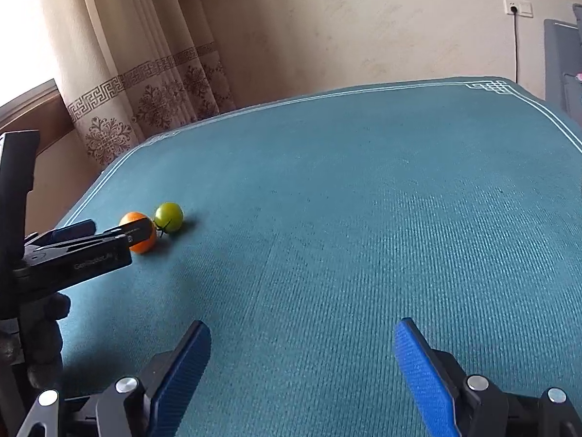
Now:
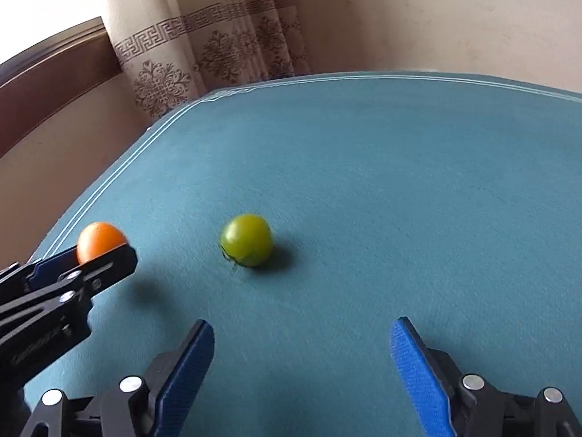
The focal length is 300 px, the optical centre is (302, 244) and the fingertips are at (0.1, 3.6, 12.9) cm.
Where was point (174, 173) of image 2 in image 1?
[124, 199]
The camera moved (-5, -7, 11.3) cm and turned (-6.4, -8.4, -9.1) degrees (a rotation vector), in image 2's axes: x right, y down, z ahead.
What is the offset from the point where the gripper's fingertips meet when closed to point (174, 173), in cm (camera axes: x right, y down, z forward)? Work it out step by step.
In image 1: (124, 199)
Lens distortion: too large to triangulate
Depth by eye ~ 27.3 cm
Right of the camera ~ -12.7 cm
Down from the camera ~ -7.0 cm
From the fingertips = (right, down, depth) - fingertips = (-12.7, -7.0, 27.3) - (0.1, 3.6, 12.9) = (-12.8, -10.6, 14.4) cm
Between the fingers? no
